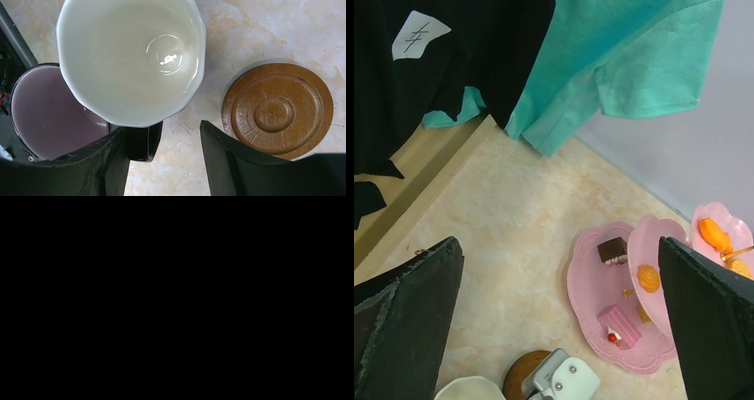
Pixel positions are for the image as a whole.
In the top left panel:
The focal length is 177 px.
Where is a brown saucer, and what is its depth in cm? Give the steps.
Location: (277, 110)
Endpoints: (232, 84), (327, 132)
Size in pixels = √((327 - 232)² + (132 - 84)²) = 106 px
True size ≈ 10.9 cm
Distance from the camera = focal length × true size / size in pixels = 177 × 10.9 / 106 = 18.2 cm
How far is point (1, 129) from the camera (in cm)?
24.9
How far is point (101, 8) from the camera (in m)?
0.10
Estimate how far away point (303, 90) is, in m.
0.18
